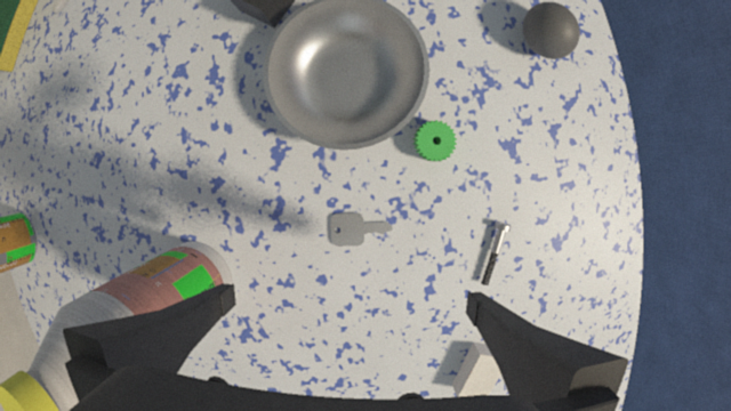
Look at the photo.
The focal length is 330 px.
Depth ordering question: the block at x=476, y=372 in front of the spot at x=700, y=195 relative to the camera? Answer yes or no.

yes

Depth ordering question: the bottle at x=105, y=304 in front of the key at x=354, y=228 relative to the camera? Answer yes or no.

yes

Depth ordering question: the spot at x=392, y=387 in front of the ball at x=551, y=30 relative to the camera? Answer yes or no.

no

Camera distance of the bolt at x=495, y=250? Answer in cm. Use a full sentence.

The estimated depth of the bolt at x=495, y=250 from the camera is 20.8 cm.

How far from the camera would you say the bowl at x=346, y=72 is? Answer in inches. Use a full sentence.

The bowl at x=346, y=72 lies at roughly 7.8 in from the camera.

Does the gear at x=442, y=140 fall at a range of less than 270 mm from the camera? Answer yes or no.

yes

